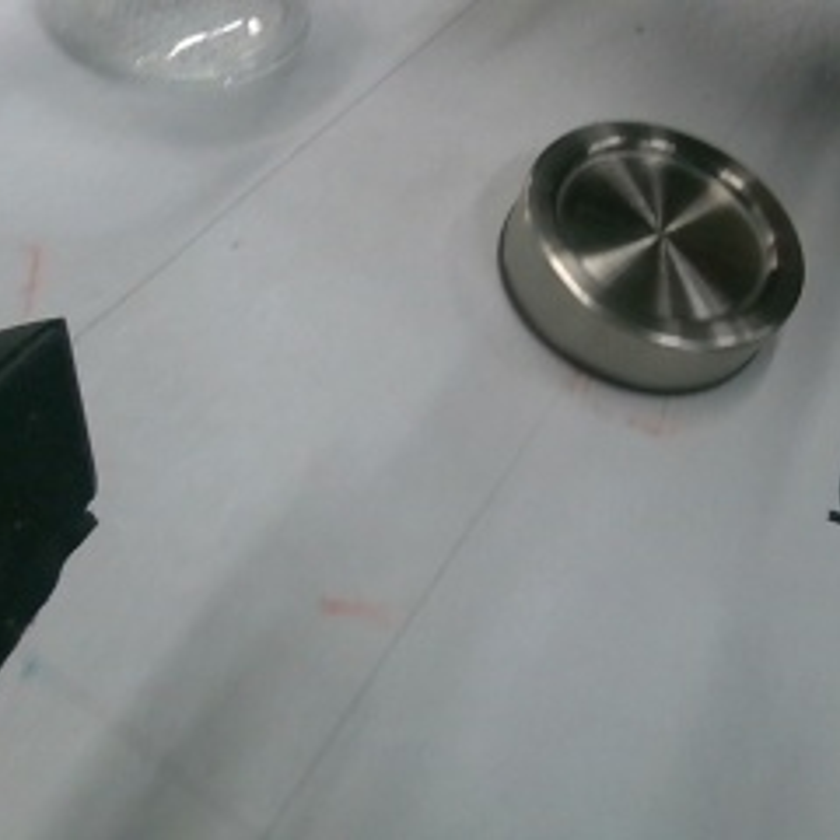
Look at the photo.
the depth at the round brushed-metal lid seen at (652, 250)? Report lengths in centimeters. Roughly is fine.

18 cm

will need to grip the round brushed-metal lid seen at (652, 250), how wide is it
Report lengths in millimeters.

68 mm

